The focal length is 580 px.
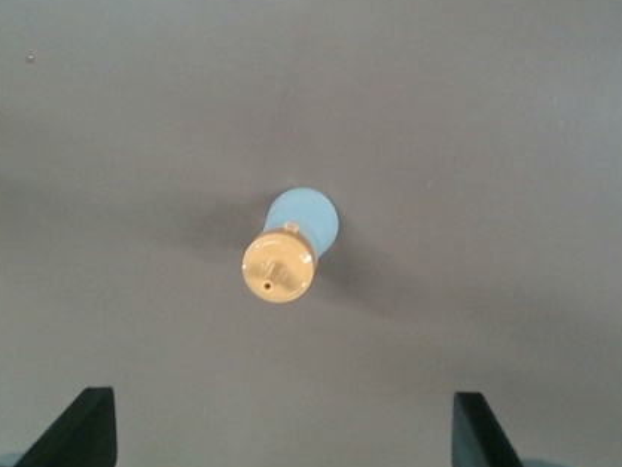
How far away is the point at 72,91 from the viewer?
0.570m

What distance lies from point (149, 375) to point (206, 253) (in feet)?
0.506

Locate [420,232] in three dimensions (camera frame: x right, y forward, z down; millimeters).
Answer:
(108, 568, -1)

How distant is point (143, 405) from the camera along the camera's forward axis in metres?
0.646

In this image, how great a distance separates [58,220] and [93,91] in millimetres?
140

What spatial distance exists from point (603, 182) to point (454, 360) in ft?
0.754

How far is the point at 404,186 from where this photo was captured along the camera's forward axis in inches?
21.98

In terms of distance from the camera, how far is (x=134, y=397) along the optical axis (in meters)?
0.645

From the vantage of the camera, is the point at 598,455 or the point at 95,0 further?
the point at 598,455

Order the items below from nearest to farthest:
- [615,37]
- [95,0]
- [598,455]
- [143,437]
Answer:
[615,37]
[95,0]
[598,455]
[143,437]

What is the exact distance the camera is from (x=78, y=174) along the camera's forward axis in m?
0.590

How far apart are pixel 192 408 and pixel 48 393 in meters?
0.164

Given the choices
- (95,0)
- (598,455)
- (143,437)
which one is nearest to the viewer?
(95,0)

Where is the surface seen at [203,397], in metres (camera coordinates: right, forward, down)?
(-0.116, 0.637, 0.176)

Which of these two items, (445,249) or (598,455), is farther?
(598,455)

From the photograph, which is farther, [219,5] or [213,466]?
[213,466]

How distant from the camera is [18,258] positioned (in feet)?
2.031

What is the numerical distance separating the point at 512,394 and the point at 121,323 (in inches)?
16.41

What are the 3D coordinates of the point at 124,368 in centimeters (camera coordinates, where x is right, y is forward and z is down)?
(-20.2, 63.8, 14.5)

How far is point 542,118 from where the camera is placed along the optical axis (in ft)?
1.736

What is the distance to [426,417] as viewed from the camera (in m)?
0.615

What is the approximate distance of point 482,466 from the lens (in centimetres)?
12.2

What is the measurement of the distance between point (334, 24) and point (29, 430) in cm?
55.6
